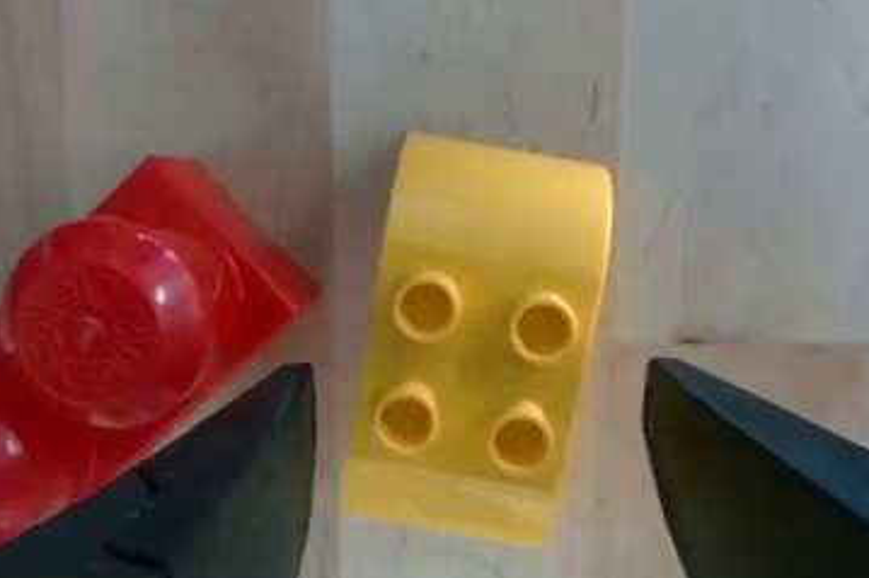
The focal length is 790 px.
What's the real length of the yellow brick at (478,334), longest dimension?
I'd guess 5.9 centimetres.
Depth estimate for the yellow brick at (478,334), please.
Approximately 11.0 centimetres.
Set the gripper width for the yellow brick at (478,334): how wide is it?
Around 3.0 centimetres across.
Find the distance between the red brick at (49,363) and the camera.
Somewhere near 9.6 centimetres.
